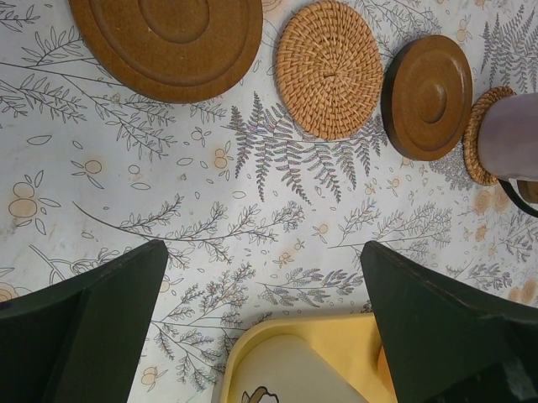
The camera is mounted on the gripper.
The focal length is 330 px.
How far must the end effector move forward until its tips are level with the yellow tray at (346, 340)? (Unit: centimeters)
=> Estimated 1.8 cm.
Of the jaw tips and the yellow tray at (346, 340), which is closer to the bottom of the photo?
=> The yellow tray at (346, 340) is nearer the bottom of the photo than the jaw tips.
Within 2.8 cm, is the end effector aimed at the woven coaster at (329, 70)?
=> No.
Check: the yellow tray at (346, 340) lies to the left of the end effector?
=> No.
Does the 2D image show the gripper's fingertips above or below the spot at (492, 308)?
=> The gripper's fingertips appear above the spot at (492, 308) in the 2D image.
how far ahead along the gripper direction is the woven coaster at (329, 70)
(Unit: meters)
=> Roughly 0.153 m ahead of the tips.
